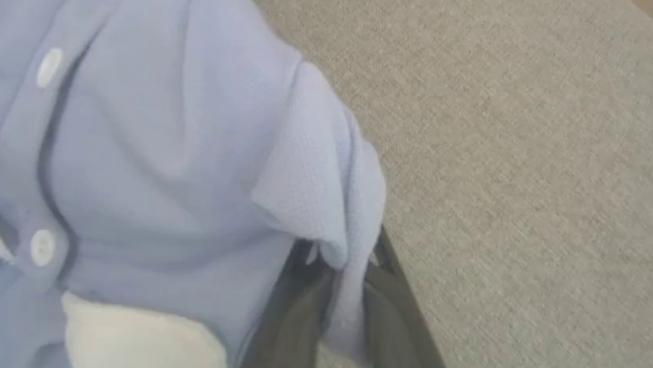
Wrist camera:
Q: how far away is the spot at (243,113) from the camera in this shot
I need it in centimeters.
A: roughly 8.8 cm
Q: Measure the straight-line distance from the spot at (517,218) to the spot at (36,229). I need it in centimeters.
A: roughly 19.5 cm
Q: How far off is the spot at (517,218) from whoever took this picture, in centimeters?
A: roughly 18.9 cm
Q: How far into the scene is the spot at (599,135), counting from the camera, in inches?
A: roughly 8.2 in
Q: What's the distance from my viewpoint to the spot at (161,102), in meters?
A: roughly 0.096 m
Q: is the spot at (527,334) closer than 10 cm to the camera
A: no
